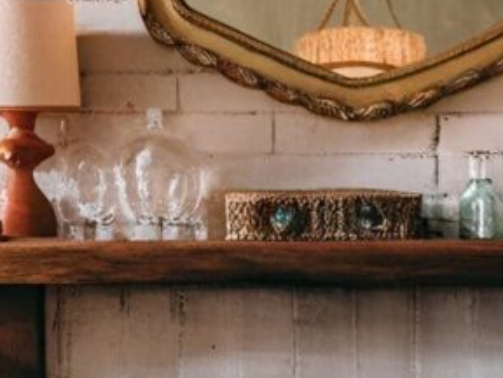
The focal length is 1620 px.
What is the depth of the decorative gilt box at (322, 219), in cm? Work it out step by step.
Edges: (223, 215), (422, 215)
Real span ≈ 32.7 cm
Apparent span = 422 − 223 = 199 px
Distance from the camera = focal length × real span ÷ apparent span = 1620 × 32.7 ÷ 199 = 266.2 cm
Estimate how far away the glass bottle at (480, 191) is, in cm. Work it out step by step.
Edges: (478, 152), (477, 240)
Real span ≈ 14.8 cm
Apparent span = √((478 − 477)² + (240 − 152)²) = 88 px
Distance from the camera = focal length × real span ÷ apparent span = 1620 × 14.8 ÷ 88 = 272.5 cm
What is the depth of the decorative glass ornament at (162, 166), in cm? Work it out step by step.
Edges: (159, 109), (159, 240)
Real span ≈ 22.0 cm
Apparent span = 240 − 109 = 131 px
Distance from the camera = focal length × real span ÷ apparent span = 1620 × 22.0 ÷ 131 = 272.1 cm
